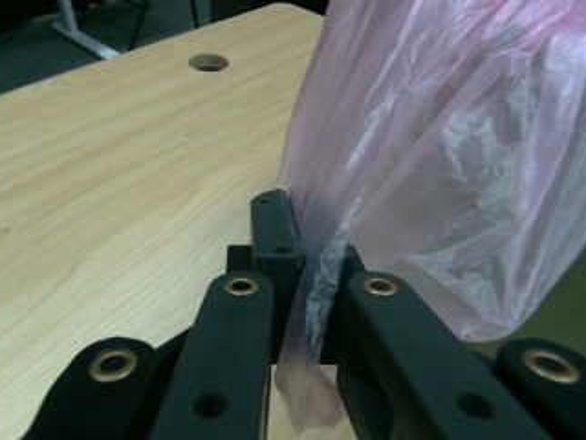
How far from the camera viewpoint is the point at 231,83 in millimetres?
454

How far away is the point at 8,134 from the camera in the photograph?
339 millimetres

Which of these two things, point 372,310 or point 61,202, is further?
point 61,202

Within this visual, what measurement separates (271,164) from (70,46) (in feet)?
6.30

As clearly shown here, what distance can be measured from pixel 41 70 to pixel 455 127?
6.549 ft

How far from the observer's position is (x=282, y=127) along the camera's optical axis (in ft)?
1.33

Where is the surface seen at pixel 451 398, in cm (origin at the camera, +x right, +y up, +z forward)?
(2.0, -2.3, 5.2)

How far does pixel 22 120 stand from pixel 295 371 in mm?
395

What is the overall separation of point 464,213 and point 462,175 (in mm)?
10

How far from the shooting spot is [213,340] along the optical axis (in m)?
0.06

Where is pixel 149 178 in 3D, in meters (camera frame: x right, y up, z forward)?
(-0.122, 0.035, 0.326)

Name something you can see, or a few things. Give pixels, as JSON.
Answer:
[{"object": "film", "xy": [453, 165]}]

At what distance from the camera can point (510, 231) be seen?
0.343 ft

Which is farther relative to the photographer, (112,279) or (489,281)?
(112,279)

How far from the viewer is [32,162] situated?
1.052 ft

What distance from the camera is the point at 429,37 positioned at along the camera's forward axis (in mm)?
92

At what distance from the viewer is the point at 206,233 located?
0.29m

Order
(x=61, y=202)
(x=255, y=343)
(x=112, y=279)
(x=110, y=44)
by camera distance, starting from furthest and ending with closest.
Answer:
(x=110, y=44), (x=61, y=202), (x=112, y=279), (x=255, y=343)
